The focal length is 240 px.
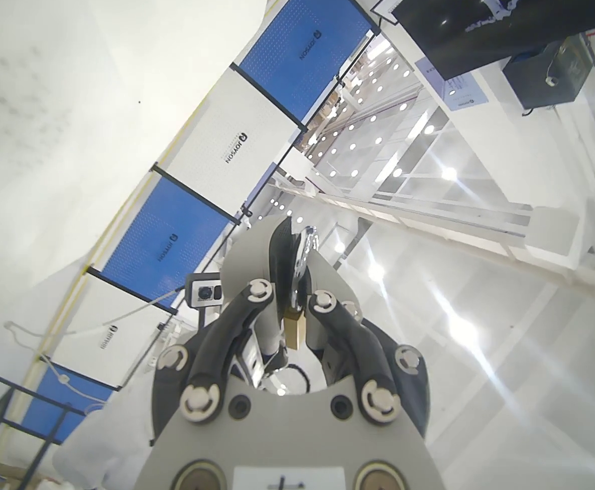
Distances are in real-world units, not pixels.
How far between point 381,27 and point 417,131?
7.334 ft

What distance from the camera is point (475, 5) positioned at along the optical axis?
145.1 cm

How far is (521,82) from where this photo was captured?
89.86 inches

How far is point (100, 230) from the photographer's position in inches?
17.85

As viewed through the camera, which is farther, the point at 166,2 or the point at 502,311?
the point at 502,311

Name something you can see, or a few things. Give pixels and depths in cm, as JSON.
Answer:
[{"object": "lock", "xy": [294, 329], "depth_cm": 12.1}]

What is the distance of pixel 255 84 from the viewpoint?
2700 mm

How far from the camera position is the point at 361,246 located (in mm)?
5521

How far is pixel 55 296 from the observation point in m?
2.55

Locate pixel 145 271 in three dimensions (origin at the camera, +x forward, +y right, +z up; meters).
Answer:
(3.013, -1.949, -0.335)

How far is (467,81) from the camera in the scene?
2588 millimetres

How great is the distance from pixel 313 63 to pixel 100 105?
3284mm

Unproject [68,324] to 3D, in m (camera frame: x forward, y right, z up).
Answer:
(2.887, -2.930, -1.018)

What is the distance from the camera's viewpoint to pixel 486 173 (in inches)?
149.50

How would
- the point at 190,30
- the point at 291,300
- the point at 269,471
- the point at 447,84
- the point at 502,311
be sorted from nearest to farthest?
the point at 269,471
the point at 291,300
the point at 190,30
the point at 447,84
the point at 502,311

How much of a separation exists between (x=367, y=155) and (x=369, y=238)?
1.96 metres

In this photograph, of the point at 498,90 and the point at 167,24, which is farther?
the point at 498,90

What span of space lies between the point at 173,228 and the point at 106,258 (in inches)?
34.49
